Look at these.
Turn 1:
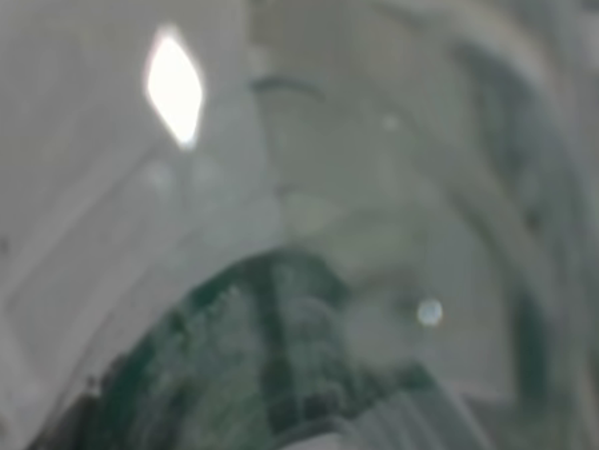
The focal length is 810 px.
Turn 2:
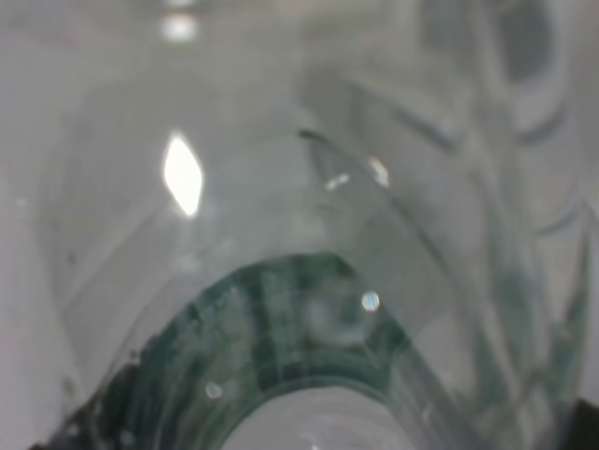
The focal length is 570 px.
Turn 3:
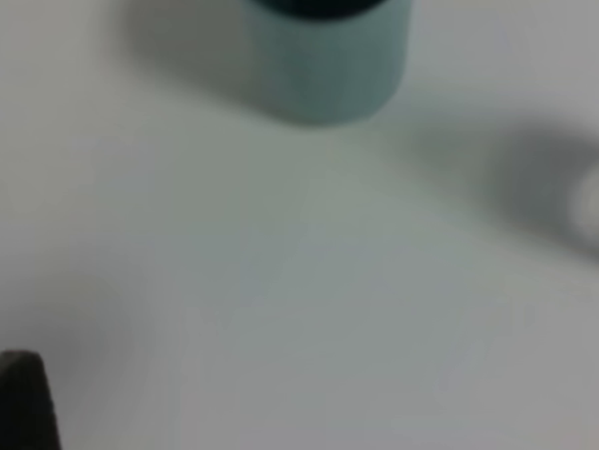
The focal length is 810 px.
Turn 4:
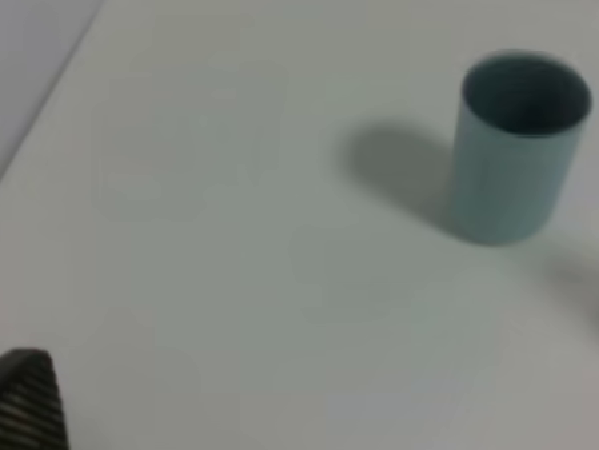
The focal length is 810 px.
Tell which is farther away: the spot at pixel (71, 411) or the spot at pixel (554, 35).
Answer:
The spot at pixel (554, 35)
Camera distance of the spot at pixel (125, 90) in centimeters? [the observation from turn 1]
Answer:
23.6 cm
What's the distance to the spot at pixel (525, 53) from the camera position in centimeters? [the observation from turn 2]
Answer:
21.8 cm
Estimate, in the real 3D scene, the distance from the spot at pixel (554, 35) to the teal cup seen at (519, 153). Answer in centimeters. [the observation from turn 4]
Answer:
26.9 cm
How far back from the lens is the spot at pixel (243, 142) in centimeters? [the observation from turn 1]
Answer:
23.1 cm
